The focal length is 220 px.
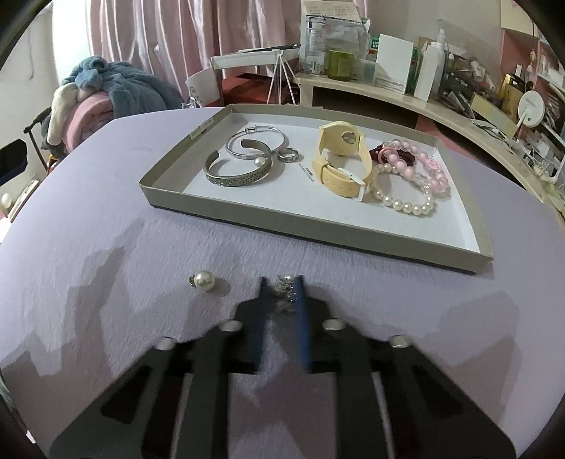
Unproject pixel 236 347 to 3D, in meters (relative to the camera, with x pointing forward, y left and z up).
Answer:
(0.072, 0.017, -0.044)

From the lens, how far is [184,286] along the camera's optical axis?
129 millimetres

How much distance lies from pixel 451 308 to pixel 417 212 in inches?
3.36

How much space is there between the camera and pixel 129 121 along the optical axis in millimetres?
370

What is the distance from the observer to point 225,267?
138 millimetres

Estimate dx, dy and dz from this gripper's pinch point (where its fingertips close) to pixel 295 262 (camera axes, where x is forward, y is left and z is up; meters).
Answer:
(0.010, -0.007, 0.015)

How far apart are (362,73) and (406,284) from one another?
0.65 m

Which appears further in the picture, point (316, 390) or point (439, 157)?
point (439, 157)

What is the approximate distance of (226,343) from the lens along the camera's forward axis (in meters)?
0.07

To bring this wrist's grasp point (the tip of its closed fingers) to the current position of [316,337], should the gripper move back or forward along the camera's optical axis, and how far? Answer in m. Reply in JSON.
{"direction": "back", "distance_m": 0.057}

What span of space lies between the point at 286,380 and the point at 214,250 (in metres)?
0.10

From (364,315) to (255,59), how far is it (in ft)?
2.04

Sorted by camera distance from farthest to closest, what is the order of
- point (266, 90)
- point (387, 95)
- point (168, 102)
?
point (168, 102)
point (266, 90)
point (387, 95)

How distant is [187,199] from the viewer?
15.1cm

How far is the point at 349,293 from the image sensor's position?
12.4 centimetres

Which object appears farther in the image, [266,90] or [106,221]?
[266,90]

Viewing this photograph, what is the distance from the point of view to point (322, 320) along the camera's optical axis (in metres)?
0.08

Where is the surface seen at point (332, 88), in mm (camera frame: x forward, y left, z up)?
(494, -136, 386)

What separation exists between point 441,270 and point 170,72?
1302 mm

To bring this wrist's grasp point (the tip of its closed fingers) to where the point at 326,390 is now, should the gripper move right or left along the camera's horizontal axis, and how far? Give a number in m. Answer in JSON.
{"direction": "right", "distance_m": 0.022}

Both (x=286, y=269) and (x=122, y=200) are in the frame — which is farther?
(x=122, y=200)

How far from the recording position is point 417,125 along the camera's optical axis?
0.52 meters

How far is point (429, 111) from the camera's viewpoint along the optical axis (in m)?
0.43

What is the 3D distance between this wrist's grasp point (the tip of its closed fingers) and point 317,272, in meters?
0.02

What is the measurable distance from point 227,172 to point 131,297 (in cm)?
14.2

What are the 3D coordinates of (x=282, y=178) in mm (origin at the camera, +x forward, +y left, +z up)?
(193, -1, 46)

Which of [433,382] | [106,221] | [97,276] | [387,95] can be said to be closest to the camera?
[433,382]
